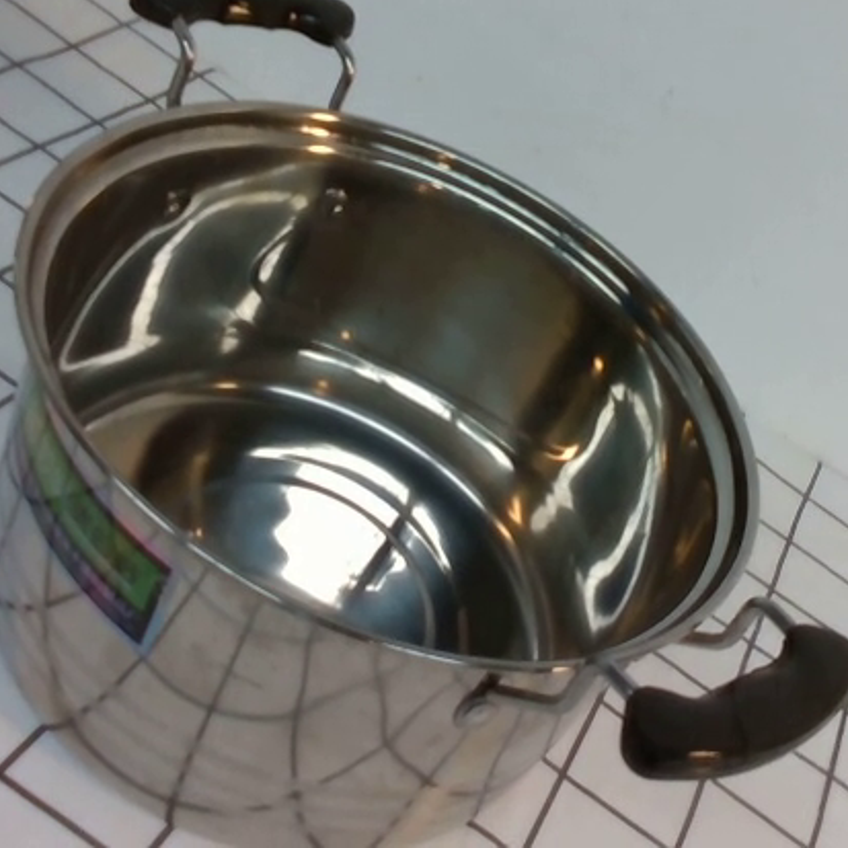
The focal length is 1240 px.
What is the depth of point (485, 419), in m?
0.50
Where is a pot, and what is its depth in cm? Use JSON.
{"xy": [376, 463], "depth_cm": 49.3}
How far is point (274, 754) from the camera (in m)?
0.33
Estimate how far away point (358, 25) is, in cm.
64.1
